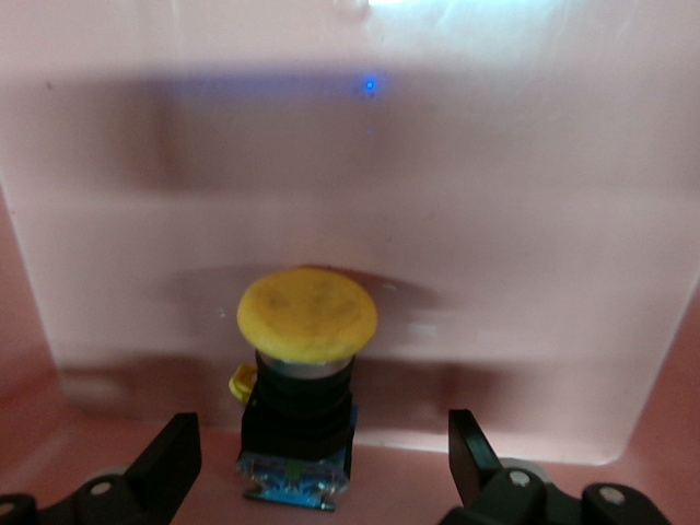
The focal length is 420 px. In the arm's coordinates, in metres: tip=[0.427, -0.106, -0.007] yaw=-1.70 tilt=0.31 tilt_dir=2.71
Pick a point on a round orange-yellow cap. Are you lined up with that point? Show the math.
Round orange-yellow cap: pixel (307, 315)
Going straight down, the gripper lands at: (324, 418)
Gap right in the image ≈ 0.001 m
Gap up in the image ≈ 0.060 m
Image right, in the arm's axes = (cos(yaw), sin(yaw)) = (cos(-1.70), sin(-1.70)) = (-0.129, -0.992)
Image up, in the arm's axes = (-sin(yaw), cos(yaw)) = (0.992, -0.129)
Move = gap right × image right + gap up × image up = 0.001 × (-0.129, -0.992) + 0.060 × (0.992, -0.129) = (0.059, -0.009) m
Target = tip + move = (0.427, -0.106) + (0.059, -0.009) = (0.486, -0.115) m
Length of the move = √(0.059² + (-0.009)²) = 0.060 m
Lined up (within 0.02 m)? 0.060 ≥ 0.02, so no
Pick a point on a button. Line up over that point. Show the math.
Button: pixel (318, 461)
Going straight down, the gripper lands at: (324, 418)
Gap right in the image ≈ 0.003 m
Gap up in the image ≈ 0.010 m (measured in the arm's xy plane; from this camera angle, the point appears below the landing spot)
Image right, in the arm's axes = (cos(yaw), sin(yaw)) = (cos(-1.70), sin(-1.70)) = (-0.129, -0.992)
Image up, in the arm's axes = (-sin(yaw), cos(yaw)) = (0.992, -0.129)
Move = gap right × image right + gap up × image up = 0.003 × (-0.129, -0.992) + 0.010 × (0.992, -0.129) = (0.010, -0.004) m
Target = tip + move = (0.427, -0.106) + (0.010, -0.004) = (0.437, -0.110) m
Length of the move = √(0.010² + (-0.004)²) = 0.011 m
Lined up before moving (within 0.02 m)? 0.011 < 0.02, so yes
